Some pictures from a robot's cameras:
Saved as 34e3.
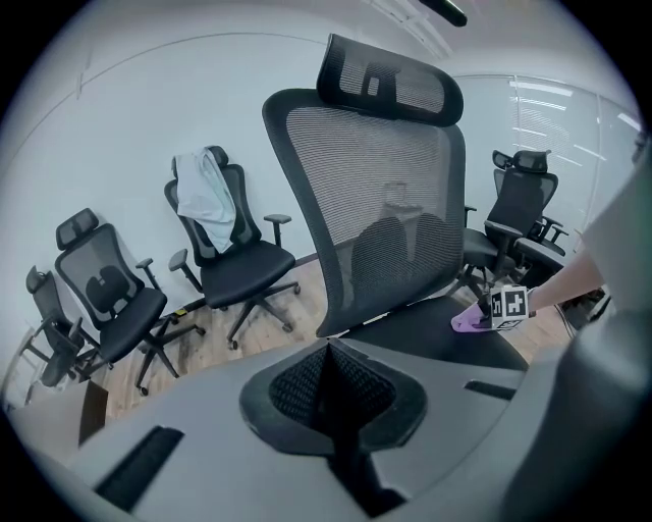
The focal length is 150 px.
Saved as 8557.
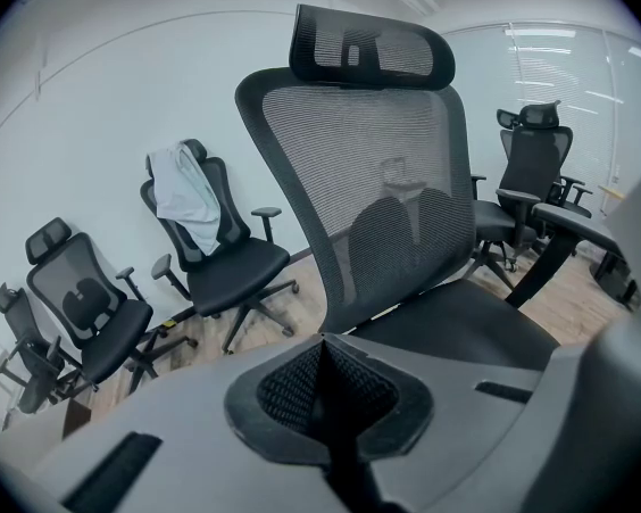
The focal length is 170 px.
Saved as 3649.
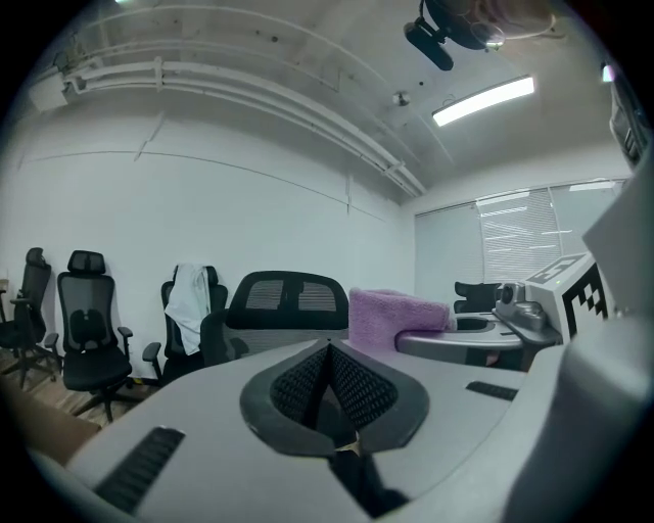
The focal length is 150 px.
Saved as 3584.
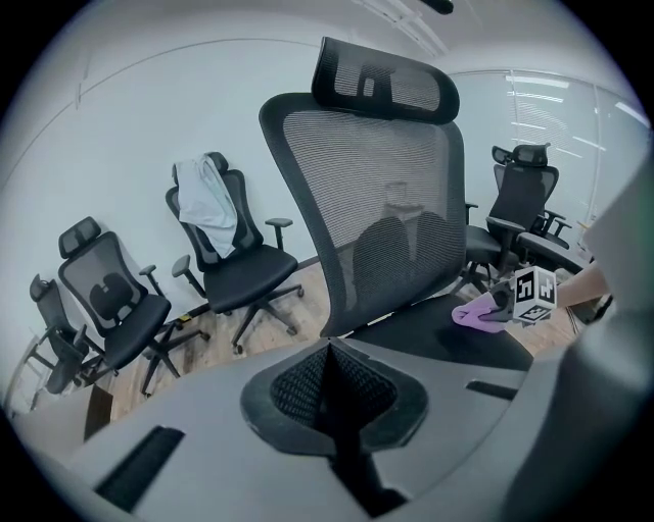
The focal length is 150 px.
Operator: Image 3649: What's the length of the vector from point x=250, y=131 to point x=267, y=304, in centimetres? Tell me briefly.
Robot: Approximately 194.5cm.
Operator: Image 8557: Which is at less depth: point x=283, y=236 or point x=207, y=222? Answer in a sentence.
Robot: Point x=207, y=222 is nearer the lens.
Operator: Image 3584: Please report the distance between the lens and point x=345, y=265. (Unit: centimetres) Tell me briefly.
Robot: Looks like 28.7cm.
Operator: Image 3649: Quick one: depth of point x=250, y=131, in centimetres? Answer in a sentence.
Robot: I'd say 130.3cm.
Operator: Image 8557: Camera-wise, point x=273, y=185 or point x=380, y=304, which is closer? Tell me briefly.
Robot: Closer: point x=380, y=304
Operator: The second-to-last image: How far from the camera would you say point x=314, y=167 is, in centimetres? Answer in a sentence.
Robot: Its depth is about 173.4cm.
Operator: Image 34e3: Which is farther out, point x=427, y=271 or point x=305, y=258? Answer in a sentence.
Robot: Point x=305, y=258 is the more distant one.
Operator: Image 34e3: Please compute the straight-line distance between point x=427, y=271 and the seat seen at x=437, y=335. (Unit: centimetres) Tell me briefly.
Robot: Just about 19.0cm.
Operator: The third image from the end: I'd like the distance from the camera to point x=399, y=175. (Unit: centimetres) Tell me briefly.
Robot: Around 29.1cm.
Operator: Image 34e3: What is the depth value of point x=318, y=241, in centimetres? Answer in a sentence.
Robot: I'd estimate 25.8cm.
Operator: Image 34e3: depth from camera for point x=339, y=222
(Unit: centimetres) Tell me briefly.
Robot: 26.6cm or so.
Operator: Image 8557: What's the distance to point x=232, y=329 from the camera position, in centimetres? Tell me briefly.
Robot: 88.5cm.
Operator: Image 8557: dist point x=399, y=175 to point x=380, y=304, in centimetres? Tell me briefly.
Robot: Looks like 26.2cm.
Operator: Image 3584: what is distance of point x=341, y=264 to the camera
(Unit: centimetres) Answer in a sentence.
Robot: That's 28.4cm.
